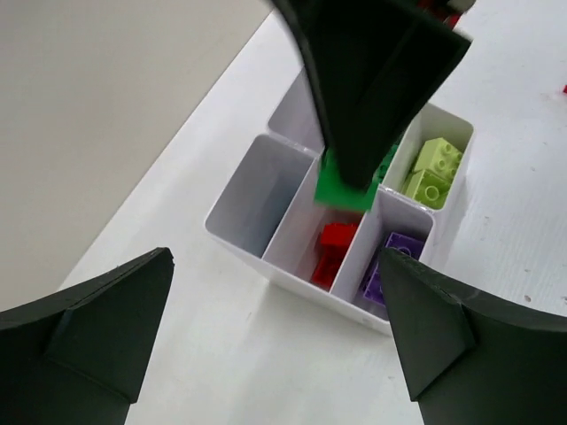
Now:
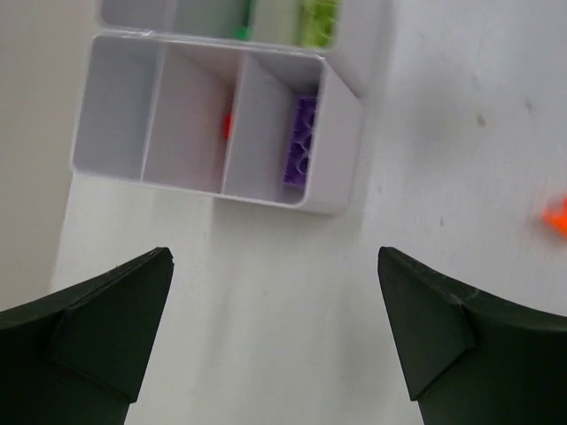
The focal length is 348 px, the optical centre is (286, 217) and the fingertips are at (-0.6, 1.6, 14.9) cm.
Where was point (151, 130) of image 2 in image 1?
[282, 221]
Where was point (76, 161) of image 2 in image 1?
[207, 224]
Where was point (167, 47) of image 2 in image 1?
[315, 164]
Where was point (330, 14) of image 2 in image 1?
[436, 185]
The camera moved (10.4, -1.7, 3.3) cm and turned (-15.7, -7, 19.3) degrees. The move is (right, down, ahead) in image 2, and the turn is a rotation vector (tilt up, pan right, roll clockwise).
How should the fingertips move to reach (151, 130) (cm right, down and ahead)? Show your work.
Match in image 1: (282, 221)
Lens distortion: small
Without the rotation = (282, 221) rotated by (15.7, 7, -19.3) degrees = (310, 119)
Shift in x = 310 - 151 = 159 px
Pixels from centre = 310 - 286 = 24 px
Depth = (focal length * move right - pixels from centre * move ahead) / shift = (348 * 10.4 - 24 * 3.3) / 159 = (3619.2 - 79.2) / 159 = 3540 / 159 = 22.3 cm
Right of the camera = (x - centre x) * depth / focal length = (151 - 286) * 22.3 / 348 = -8.7 cm
Down from the camera = (y - centre y) * depth / focal length = (130 - 217) * 22.3 / 348 = -5.6 cm
From the fingertips = (right, down, depth) - fingertips = (-8.7, -5.6, 22.3) - (-0.6, 1.6, 14.9) = (-8.1, -7.2, 7.4) cm
If I closed now, would that point be between the fingertips? no
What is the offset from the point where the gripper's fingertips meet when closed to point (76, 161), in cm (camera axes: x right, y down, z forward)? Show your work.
Match in image 1: (207, 224)
Lens distortion: small
Without the rotation = (207, 224) rotated by (15.7, 7, -19.3) degrees = (240, 148)
Shift in x = 240 - 76 = 164 px
Pixels from centre = 240 - 286 = -46 px
Depth = (focal length * move right - pixels from centre * move ahead) / shift = (348 * 10.4 - (-46) * 3.3) / 164 = (3619.2 - (-151.8)) / 164 = 3771 / 164 = 23.0 cm
Right of the camera = (x - centre x) * depth / focal length = (76 - 286) * 23.0 / 348 = -13.9 cm
Down from the camera = (y - centre y) * depth / focal length = (161 - 217) * 23.0 / 348 = -3.7 cm
From the fingertips = (right, down, depth) - fingertips = (-13.9, -3.7, 23.0) - (-0.6, 1.6, 14.9) = (-13.3, -5.3, 8.1) cm
If I closed now, would that point be between the fingertips? no
